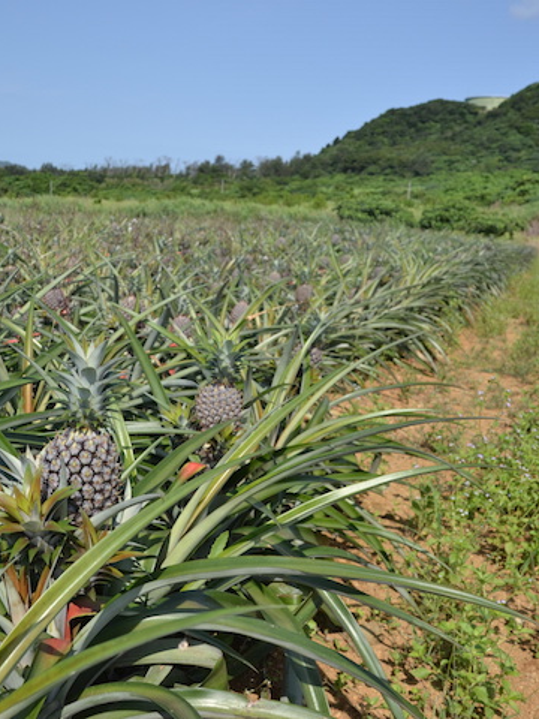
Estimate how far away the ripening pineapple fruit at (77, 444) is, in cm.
112.4
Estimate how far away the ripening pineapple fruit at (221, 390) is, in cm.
172.9
